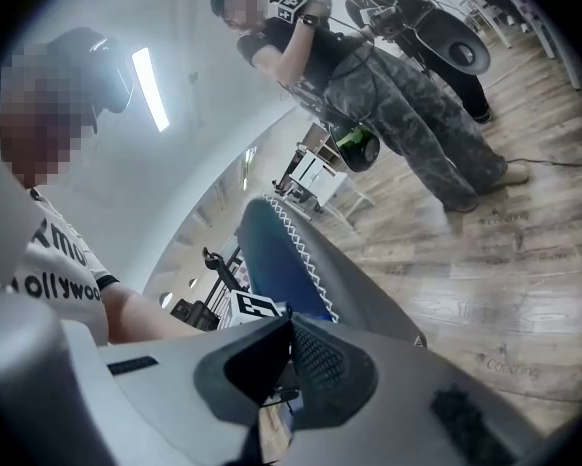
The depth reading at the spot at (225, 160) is 2.96 m.
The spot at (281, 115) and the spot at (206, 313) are 4.88 m apart.
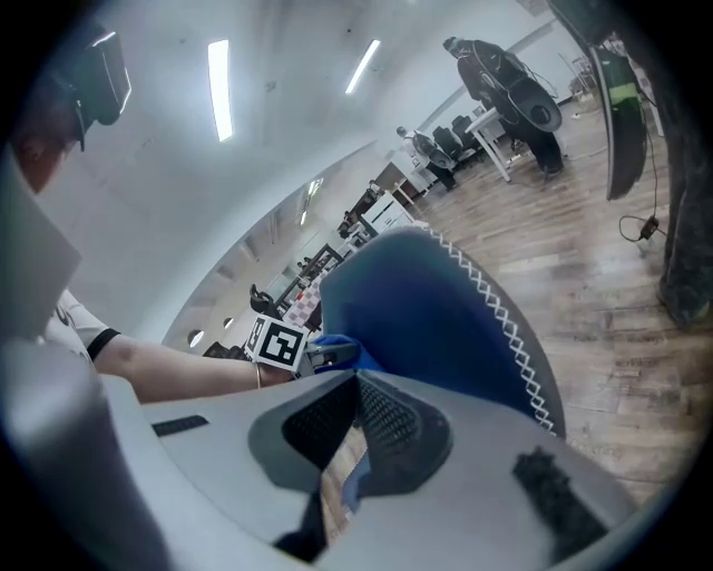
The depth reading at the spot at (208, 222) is 2.12 m.
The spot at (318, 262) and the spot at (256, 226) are 1.29 m apart.
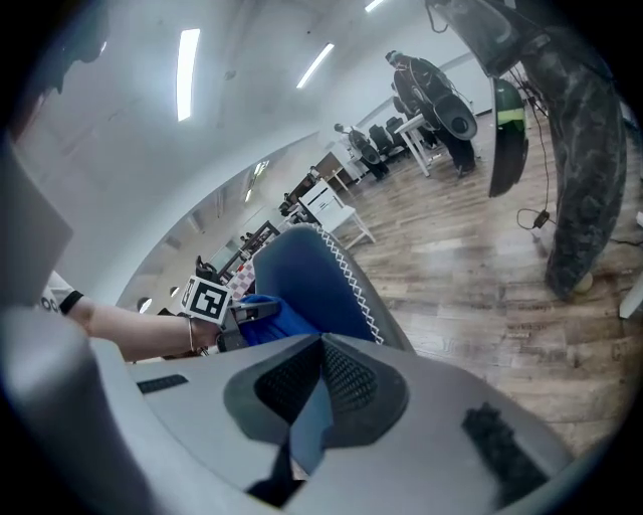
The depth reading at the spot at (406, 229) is 1.35 m.
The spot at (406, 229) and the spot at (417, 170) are 1.65 m apart.
